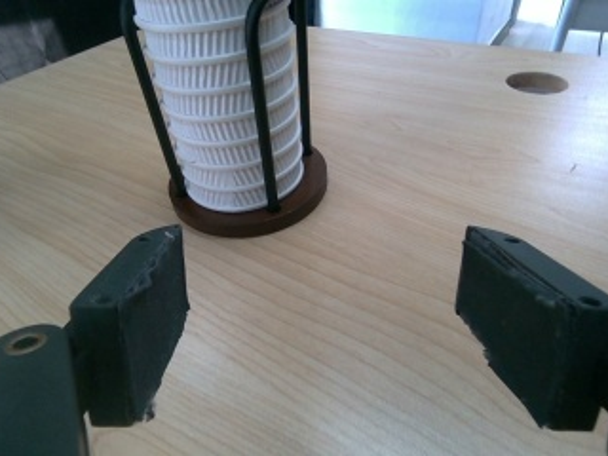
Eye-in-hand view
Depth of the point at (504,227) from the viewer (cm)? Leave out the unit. 24.0
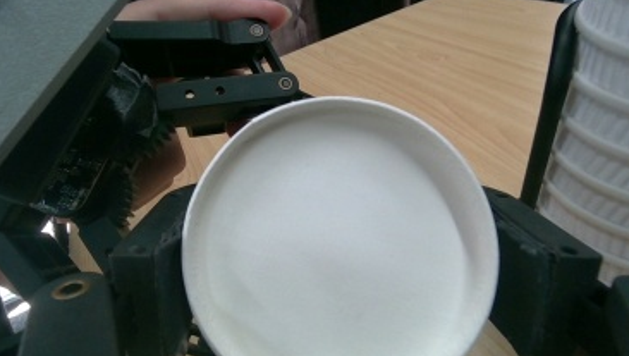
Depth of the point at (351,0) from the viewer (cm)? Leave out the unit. 136.4
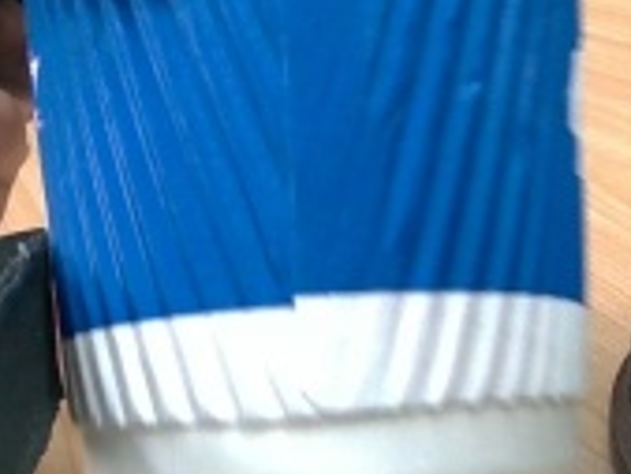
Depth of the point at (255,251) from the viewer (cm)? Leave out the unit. 7.9
